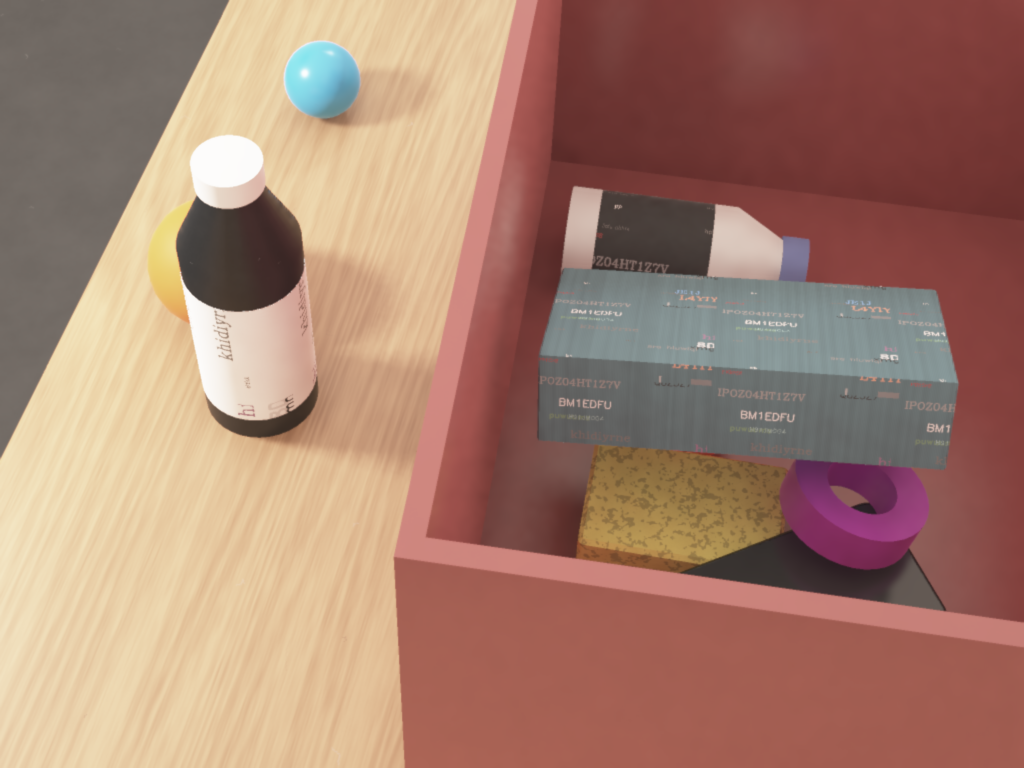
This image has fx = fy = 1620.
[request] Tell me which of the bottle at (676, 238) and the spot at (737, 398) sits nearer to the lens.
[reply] The spot at (737, 398)
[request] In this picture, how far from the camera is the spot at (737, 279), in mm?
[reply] Around 726 mm
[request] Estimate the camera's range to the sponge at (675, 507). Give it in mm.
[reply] Around 728 mm
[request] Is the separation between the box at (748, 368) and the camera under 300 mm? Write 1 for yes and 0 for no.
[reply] 0
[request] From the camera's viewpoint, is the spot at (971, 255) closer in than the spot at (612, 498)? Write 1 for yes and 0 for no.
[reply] 0
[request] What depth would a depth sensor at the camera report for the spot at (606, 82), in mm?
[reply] Around 855 mm
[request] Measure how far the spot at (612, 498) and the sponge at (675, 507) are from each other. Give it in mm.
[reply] Around 29 mm
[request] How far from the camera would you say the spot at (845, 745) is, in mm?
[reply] Around 558 mm
